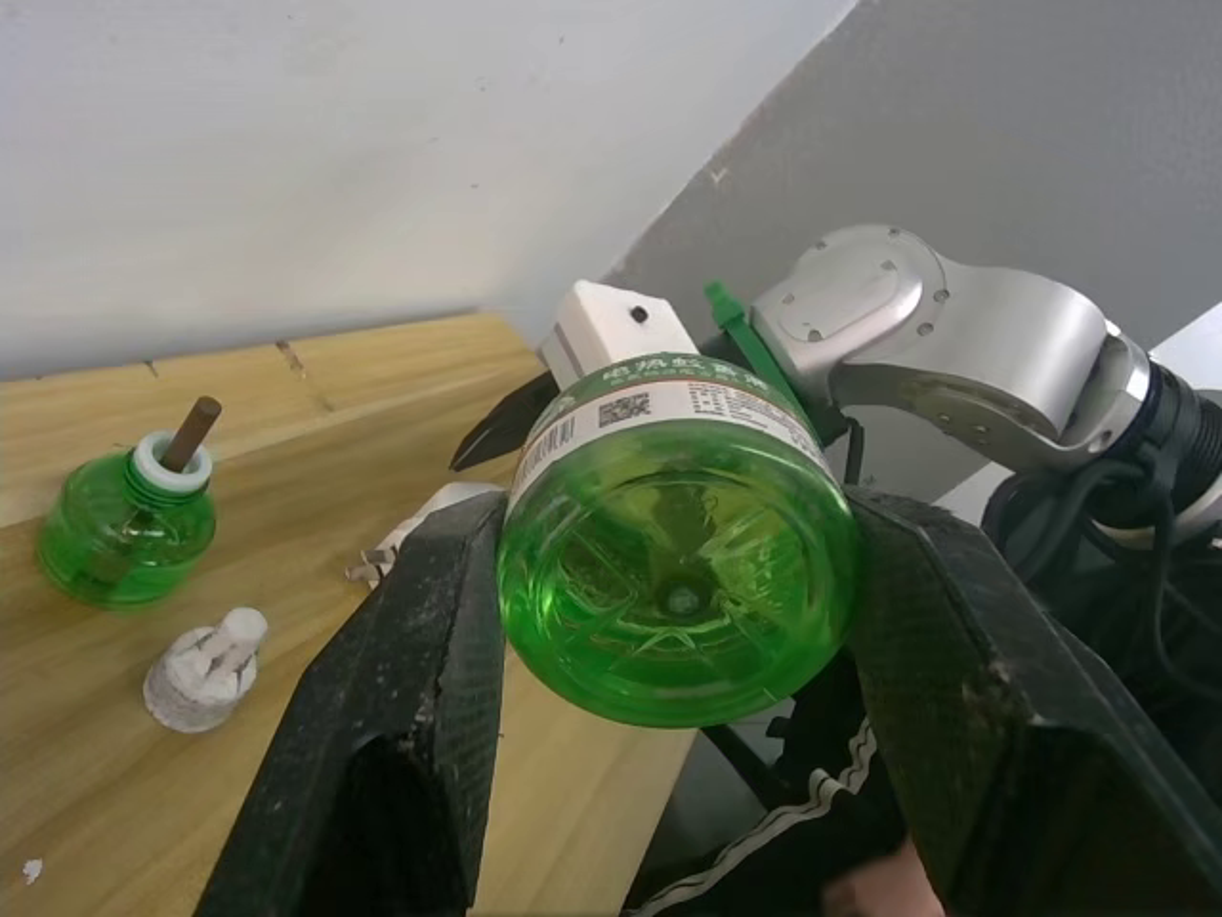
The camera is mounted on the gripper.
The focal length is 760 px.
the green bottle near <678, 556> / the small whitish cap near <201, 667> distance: 196 mm.
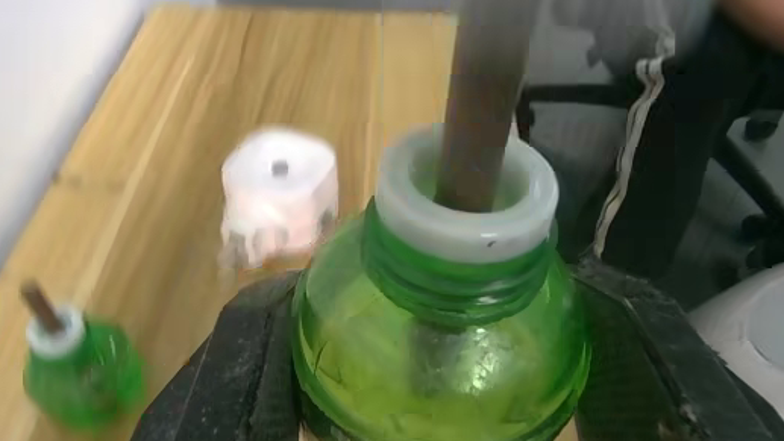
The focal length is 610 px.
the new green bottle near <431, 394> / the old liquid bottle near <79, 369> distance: 221 mm.
